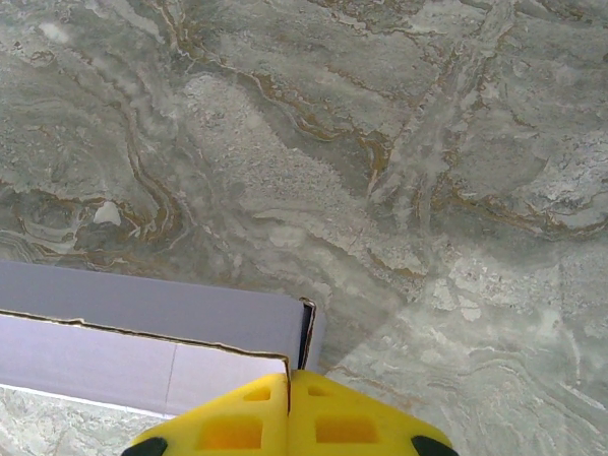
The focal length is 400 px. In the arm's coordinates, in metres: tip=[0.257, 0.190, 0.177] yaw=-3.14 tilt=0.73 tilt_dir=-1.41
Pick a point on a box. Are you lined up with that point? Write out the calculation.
Box: at (155, 345)
Where the gripper would land, going straight down: (323, 372)
Error right in the image ≈ -0.041 m
Error up in the image ≈ 0.012 m
Image right, in the arm's axes = (cos(yaw), sin(yaw)) = (cos(-3.14), sin(-3.14)) = (-1.000, -0.002)
Image up, in the arm's axes = (-sin(yaw), cos(yaw)) = (0.002, -1.000)
Move = error right × image right + error up × image up = -0.041 × (-1.000, -0.002) + 0.012 × (0.002, -1.000) = (0.041, -0.012) m
New position = tip + move = (0.257, 0.190) + (0.041, -0.012) = (0.298, 0.178) m
Distance to move = √(0.041² + (-0.012)²) = 0.043 m
Lined up (within 0.02 m)? 0.043 ≥ 0.02, so no
